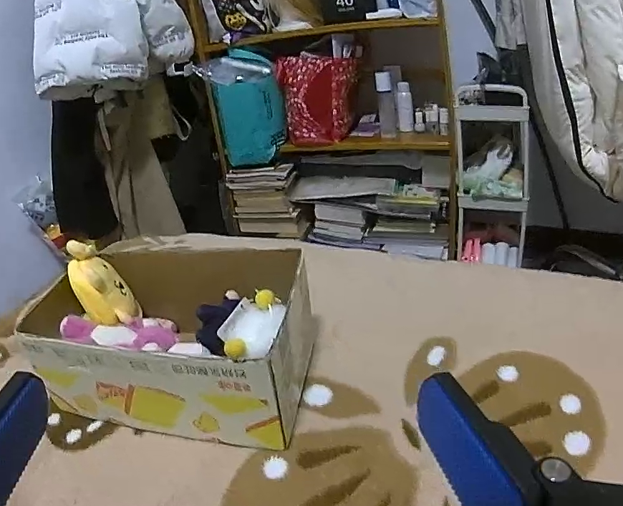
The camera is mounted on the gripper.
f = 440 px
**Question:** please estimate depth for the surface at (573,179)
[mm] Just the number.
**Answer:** 1229

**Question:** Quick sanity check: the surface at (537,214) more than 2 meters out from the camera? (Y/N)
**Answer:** N

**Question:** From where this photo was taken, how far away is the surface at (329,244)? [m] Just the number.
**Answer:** 1.334

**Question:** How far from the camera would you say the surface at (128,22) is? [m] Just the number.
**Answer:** 0.910

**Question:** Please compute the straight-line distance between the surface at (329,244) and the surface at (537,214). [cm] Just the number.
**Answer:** 71.7

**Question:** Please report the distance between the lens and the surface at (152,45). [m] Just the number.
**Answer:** 1.025

